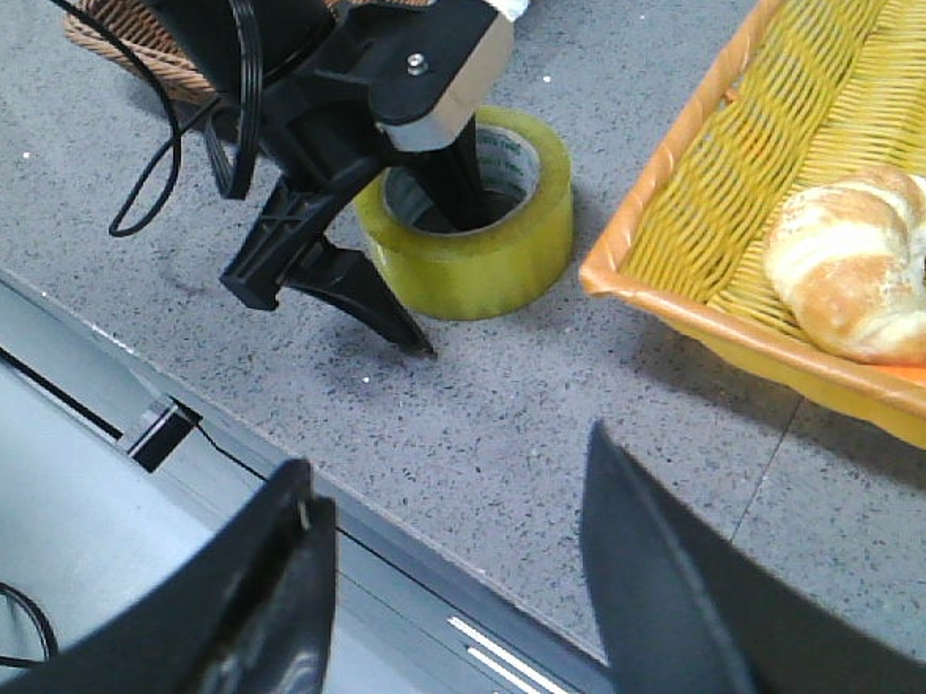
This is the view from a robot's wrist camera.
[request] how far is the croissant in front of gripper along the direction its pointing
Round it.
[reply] 20 cm forward.
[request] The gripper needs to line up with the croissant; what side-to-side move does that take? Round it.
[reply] Just about 16 cm to the right.
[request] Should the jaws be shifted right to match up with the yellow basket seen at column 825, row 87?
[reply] yes
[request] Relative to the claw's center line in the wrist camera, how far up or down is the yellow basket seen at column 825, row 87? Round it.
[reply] You need 3 cm up.
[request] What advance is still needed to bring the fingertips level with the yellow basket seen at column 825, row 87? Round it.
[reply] 34 cm.
